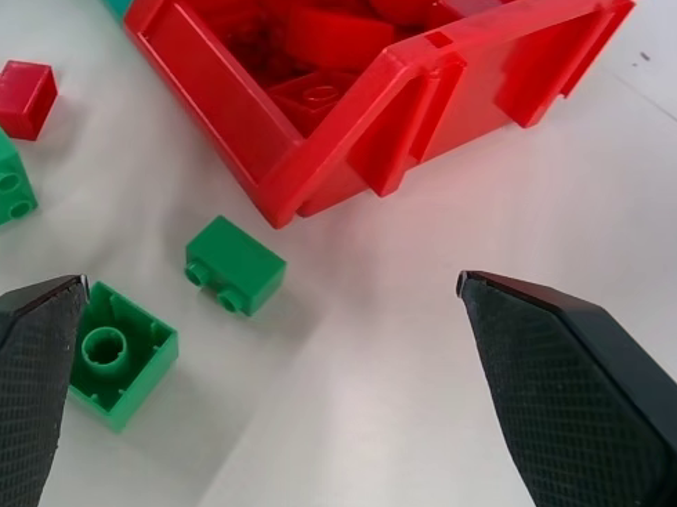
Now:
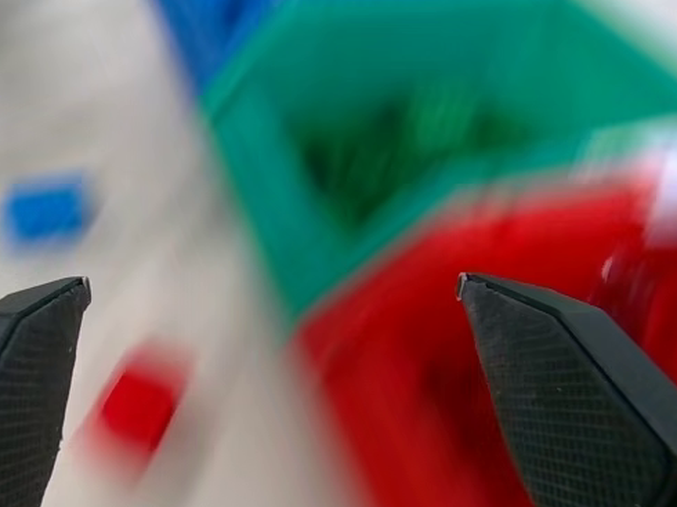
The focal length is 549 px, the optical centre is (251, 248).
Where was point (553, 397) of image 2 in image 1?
on the gripper
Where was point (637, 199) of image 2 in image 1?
out of view
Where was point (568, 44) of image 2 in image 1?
out of view
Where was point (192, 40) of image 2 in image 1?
out of view
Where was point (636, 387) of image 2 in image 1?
on the gripper
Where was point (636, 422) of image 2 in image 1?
on the gripper
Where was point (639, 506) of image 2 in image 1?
on the gripper
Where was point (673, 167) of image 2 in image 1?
out of view
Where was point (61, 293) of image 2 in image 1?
on the gripper
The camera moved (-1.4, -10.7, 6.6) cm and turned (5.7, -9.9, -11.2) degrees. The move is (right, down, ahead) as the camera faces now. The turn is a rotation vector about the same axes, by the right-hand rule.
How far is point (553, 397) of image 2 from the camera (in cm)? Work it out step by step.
Match in image 1: it moves with the camera, so can't triangulate
Depth ≈ 7.4 cm
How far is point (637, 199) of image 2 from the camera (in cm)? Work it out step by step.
Match in image 1: out of view, so can't triangulate
Depth ≈ 17.6 cm
